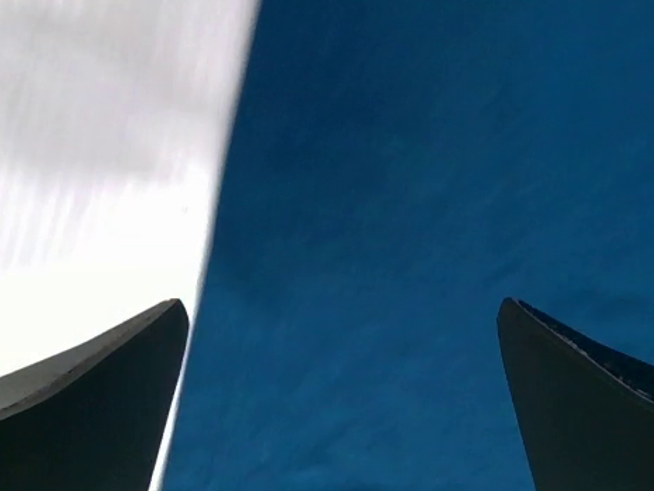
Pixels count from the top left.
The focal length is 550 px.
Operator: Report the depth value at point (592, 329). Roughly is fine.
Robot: 24 cm
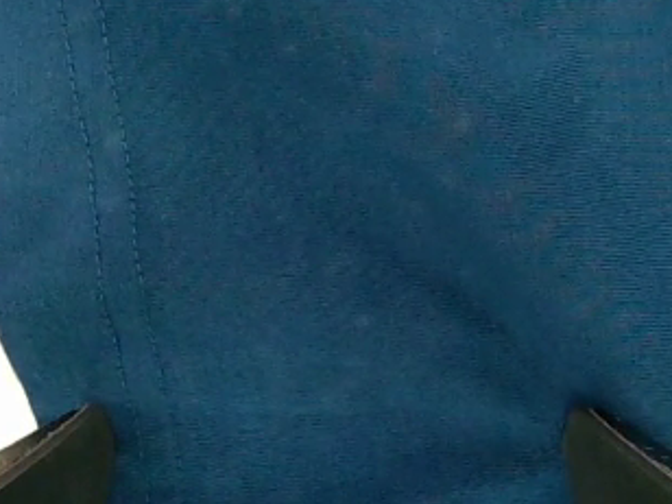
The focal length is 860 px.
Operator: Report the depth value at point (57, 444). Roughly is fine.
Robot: 12 cm
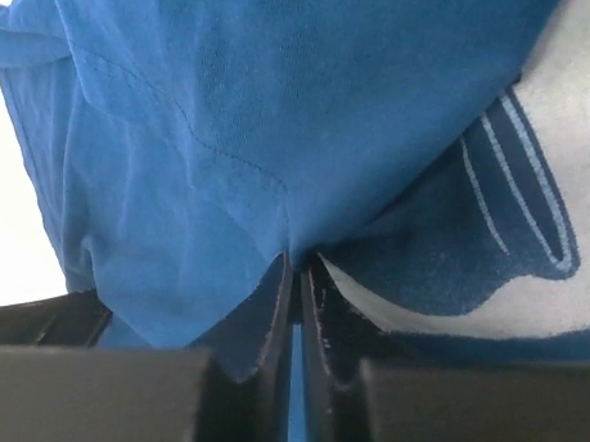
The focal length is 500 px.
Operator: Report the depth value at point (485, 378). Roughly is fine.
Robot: 3 cm
